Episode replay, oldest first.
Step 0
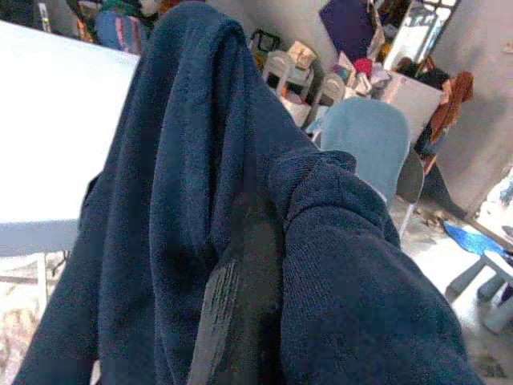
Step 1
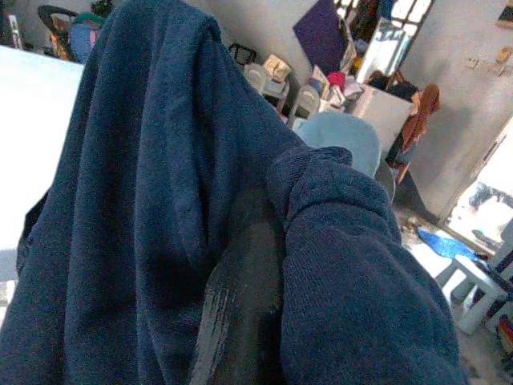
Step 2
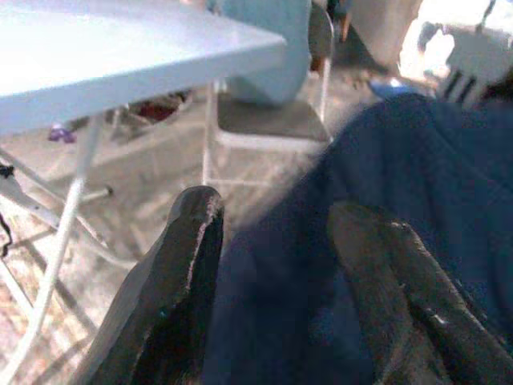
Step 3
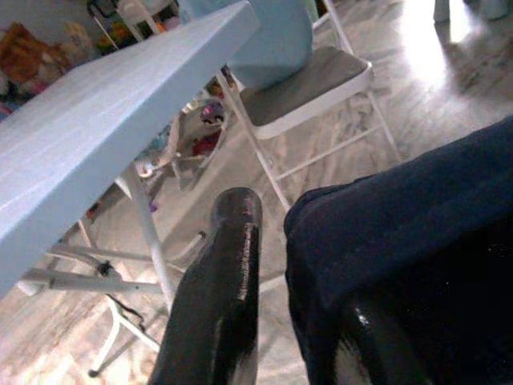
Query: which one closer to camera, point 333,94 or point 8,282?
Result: Looks like point 8,282.
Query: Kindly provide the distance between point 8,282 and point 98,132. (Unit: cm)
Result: The distance is about 18.7 centimetres.
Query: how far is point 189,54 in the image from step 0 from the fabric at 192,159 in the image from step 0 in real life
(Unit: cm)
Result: Straight line: 3.3 centimetres.
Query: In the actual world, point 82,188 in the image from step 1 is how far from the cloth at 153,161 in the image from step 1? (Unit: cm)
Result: About 2.5 centimetres.
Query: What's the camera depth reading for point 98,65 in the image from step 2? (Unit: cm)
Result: Its depth is about 38.8 centimetres.
